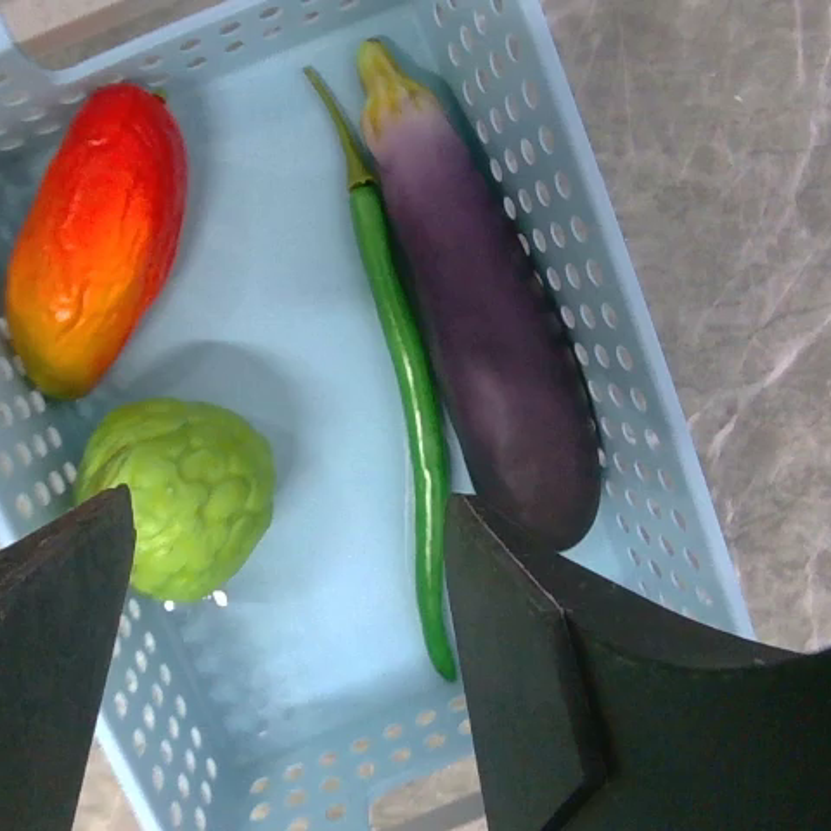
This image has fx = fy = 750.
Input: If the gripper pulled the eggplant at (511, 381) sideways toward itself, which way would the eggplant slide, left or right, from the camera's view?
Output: left
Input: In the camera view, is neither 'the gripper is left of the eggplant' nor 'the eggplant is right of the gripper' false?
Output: yes
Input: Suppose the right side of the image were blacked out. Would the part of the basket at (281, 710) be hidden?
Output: no
